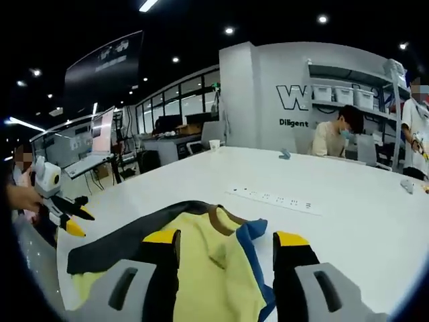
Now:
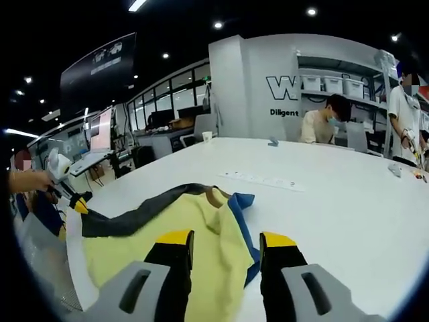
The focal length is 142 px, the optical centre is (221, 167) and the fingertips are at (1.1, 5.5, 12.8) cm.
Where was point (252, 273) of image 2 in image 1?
[264, 313]
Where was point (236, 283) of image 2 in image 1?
out of view
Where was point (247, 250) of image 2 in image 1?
[258, 292]
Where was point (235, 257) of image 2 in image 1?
[244, 302]
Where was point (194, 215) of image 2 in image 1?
[194, 240]
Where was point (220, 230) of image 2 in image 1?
[226, 264]
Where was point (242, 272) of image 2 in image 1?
[253, 318]
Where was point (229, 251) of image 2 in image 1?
[236, 294]
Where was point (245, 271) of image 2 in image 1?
[256, 317]
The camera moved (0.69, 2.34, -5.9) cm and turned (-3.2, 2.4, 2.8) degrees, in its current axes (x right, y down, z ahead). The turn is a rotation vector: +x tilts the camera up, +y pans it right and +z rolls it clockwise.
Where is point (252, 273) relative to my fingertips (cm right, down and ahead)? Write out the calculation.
In image 1: (264, 313)
Lens distortion: too large to triangulate
Depth by eye ≈ 17.1 cm
Right of the camera ≈ 4.6 cm
Down from the camera ≈ 16.2 cm
Offset = (right, down, depth) - fingertips = (4.6, 16.2, 17.1) - (1.1, 5.5, 12.8) = (3.5, 10.7, 4.3) cm
Is that point where the fingertips would close? no
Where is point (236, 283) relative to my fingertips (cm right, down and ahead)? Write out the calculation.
In image 1: out of view, so can't triangulate
Depth by eye ≈ 15.3 cm
Right of the camera ≈ 2.2 cm
Down from the camera ≈ 16.6 cm
Offset = (right, down, depth) - fingertips = (2.2, 16.6, 15.3) - (1.1, 5.5, 12.8) = (1.1, 11.1, 2.5) cm
Is that point where the fingertips would close? no
